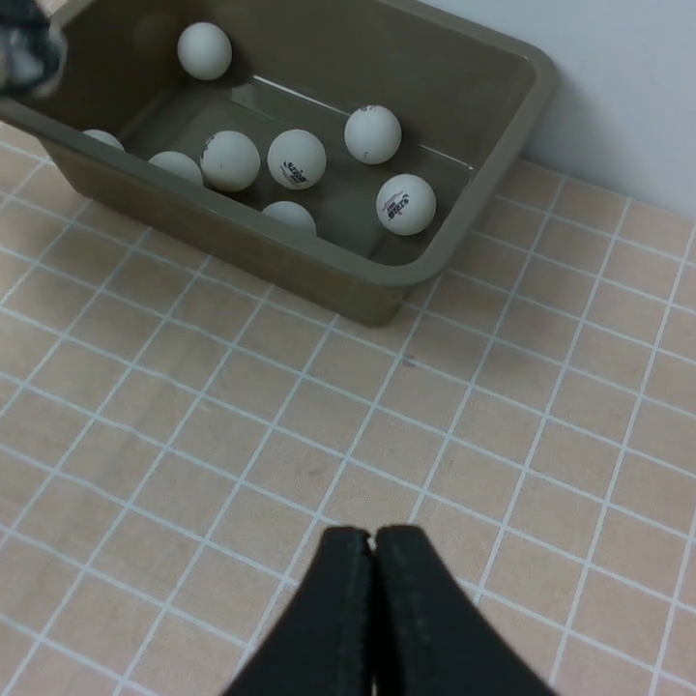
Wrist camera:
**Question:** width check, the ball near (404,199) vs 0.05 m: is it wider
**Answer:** no

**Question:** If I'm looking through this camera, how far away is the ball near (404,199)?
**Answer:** 0.565 m or so.

